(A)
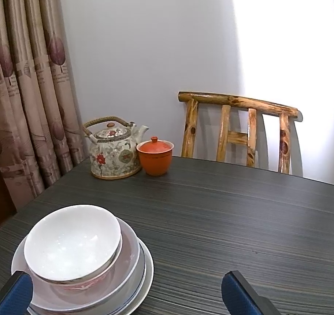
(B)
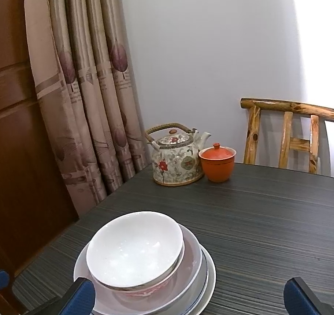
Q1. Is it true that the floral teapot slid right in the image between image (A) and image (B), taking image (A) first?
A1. yes

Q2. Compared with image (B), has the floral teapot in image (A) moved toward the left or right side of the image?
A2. left

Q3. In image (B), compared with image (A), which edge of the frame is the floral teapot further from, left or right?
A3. left

